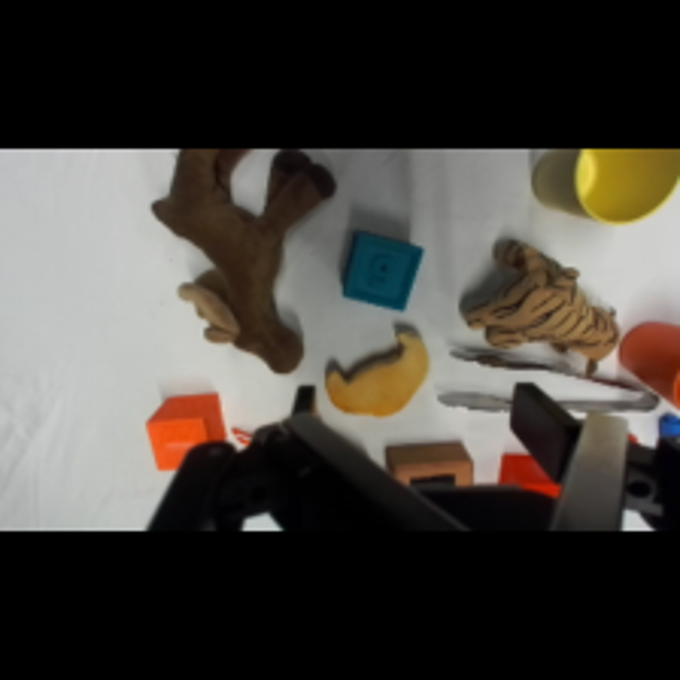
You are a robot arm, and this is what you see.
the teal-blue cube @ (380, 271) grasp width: 5.7 cm
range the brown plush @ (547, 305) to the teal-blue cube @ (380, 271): 14.1 cm
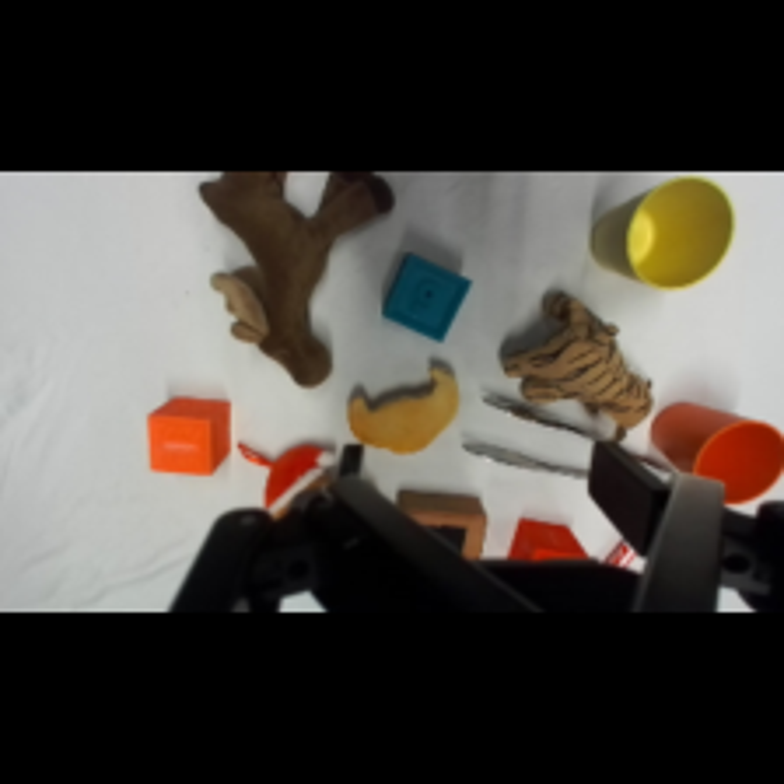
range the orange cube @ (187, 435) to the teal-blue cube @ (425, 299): 24.1 cm
